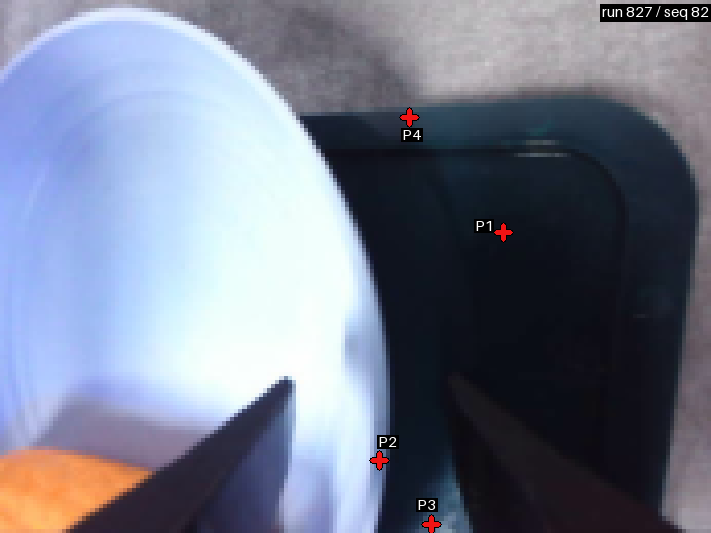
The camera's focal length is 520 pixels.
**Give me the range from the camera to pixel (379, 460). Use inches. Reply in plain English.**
It's about 4.6 inches away.

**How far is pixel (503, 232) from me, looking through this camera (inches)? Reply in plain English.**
It's 4.9 inches away.

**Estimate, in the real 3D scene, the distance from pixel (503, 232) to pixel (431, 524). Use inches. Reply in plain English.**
Looks like 3.0 inches.

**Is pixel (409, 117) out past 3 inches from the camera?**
Yes

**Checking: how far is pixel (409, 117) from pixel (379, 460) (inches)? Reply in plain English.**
Estimated: 3.3 inches.

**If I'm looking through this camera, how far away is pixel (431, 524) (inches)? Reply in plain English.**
About 5.3 inches from the camera.

